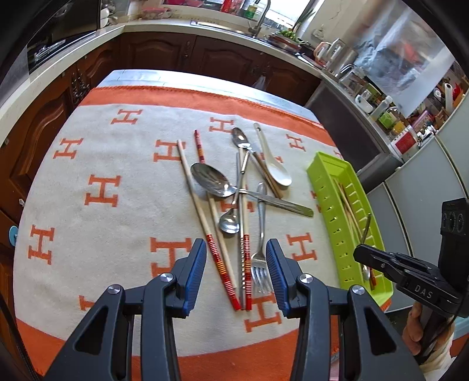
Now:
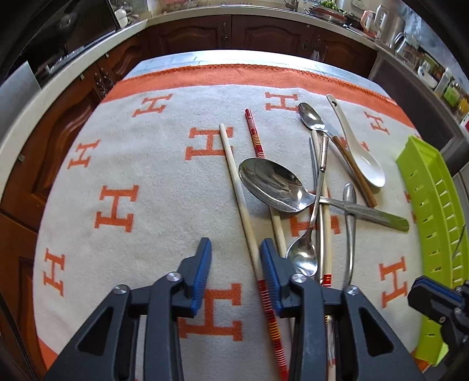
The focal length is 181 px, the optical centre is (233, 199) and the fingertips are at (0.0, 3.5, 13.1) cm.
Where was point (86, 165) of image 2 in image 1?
[72, 157]
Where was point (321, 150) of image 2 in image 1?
[243, 161]
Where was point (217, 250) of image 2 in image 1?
[176, 217]
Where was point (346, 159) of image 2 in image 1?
[261, 167]
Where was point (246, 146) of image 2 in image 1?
[194, 155]
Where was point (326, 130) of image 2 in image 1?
[251, 147]
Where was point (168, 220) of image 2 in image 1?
[143, 199]
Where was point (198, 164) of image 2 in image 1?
[162, 165]
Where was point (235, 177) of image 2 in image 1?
[188, 173]
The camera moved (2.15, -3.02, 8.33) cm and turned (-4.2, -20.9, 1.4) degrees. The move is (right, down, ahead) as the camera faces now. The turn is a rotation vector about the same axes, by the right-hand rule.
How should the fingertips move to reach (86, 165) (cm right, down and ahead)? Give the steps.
In image 1: (72, 157)
Lens distortion: too large to triangulate
Estimated depth ≈ 16.1 cm
Right of the camera ≈ -17.7 cm
Down from the camera ≈ -4.1 cm
From the fingertips = (right, down, depth) - fingertips = (-17.7, -4.1, 16.1) - (0.0, 3.5, 13.1) = (-17.7, -7.6, 3.0) cm
Between the fingers? no
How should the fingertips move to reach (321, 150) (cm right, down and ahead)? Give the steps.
In image 1: (243, 161)
Lens distortion: too large to triangulate
Estimated depth ≈ 15.9 cm
Right of the camera ≈ 8.7 cm
Down from the camera ≈ -4.8 cm
From the fingertips = (right, down, depth) - fingertips = (8.7, -4.8, 15.9) - (0.0, 3.5, 13.1) = (8.7, -8.3, 2.8) cm
Between the fingers? no
